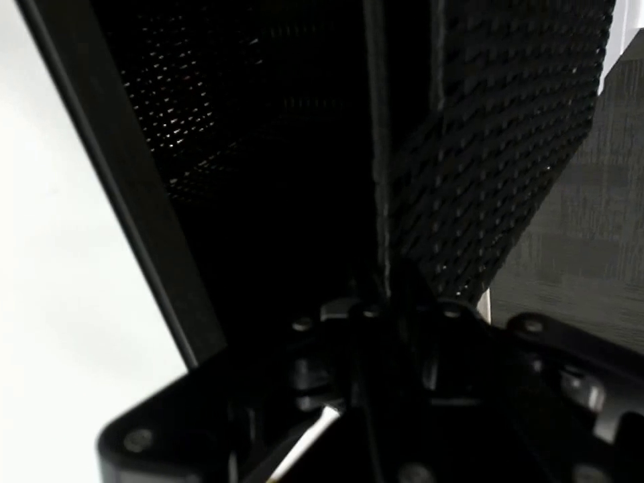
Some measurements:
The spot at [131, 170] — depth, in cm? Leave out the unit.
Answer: 14.9
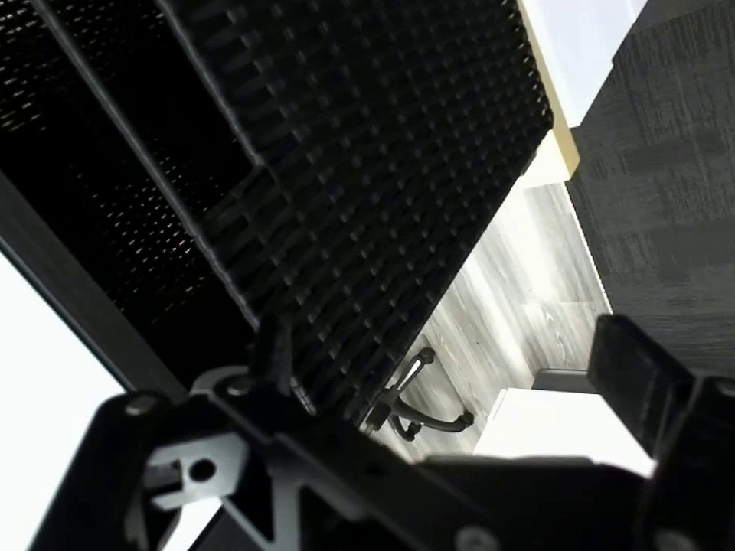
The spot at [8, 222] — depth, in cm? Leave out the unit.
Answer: 19.3
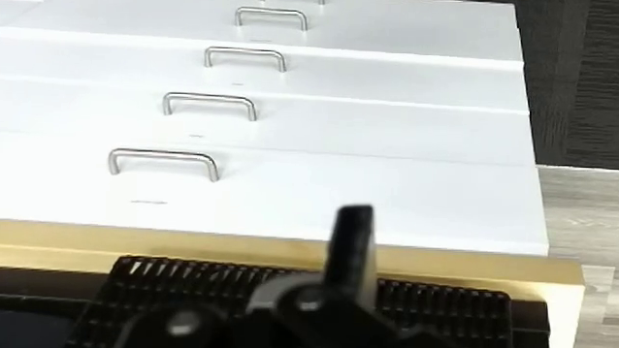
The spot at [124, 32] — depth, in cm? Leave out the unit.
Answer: 115.9
